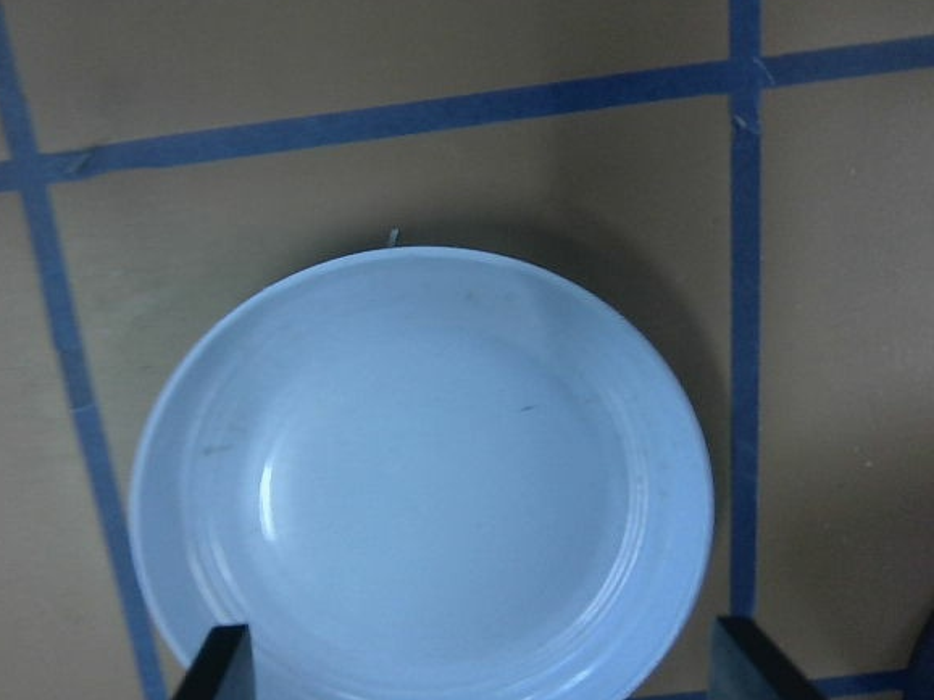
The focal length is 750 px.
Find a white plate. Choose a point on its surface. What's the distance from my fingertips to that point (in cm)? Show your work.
Where the fingertips would meet: at (476, 638), depth ≈ 16.0 cm
White plate: at (423, 466), depth ≈ 27.3 cm
Forward = object depth - fingertip depth = 27.3 - 16.0 = 11.3 cm
Right of the fingertips ≈ -1.1 cm
Down from the fingertips ≈ -2.2 cm
Distance = sqrt(forward^2 + right^2 + down^2) = sqrt(11.3^2 + (-1.1)^2 + (-2.2)^2) = 11.6 cm
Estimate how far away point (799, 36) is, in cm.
23.4
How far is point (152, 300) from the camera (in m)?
0.261
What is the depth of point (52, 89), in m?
0.242
